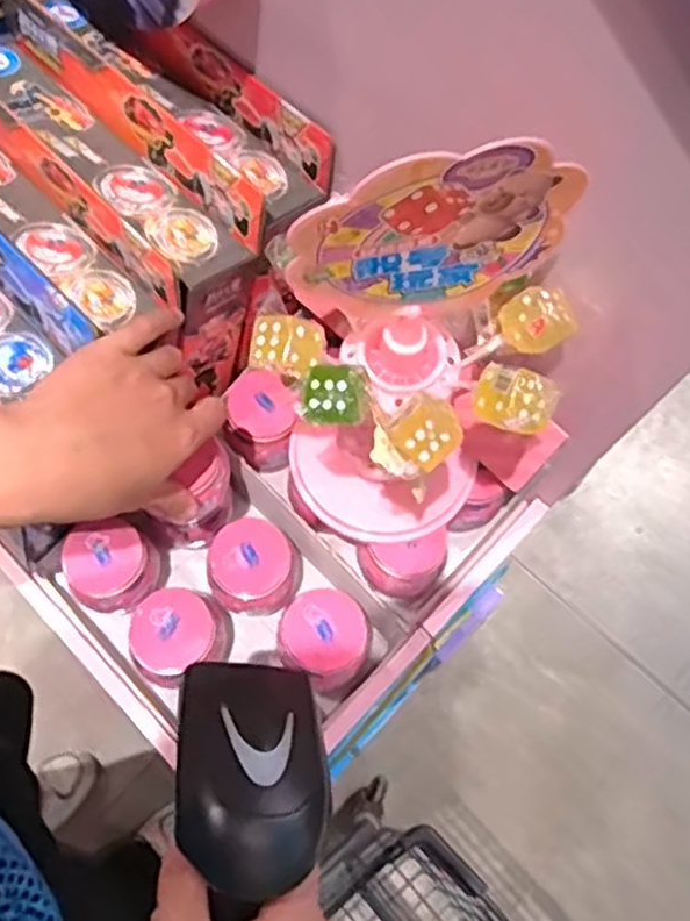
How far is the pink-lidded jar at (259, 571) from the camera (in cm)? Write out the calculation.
Endpoints: (253, 517), (253, 615)
Physical span ~ 7.1 cm
Span in the image = 615 - 517 = 98 px
Focal length ~ 800 px
Distance from the camera = focal length * physical span / span in the image = 800 * 7.1 / 98 = 58.0 cm
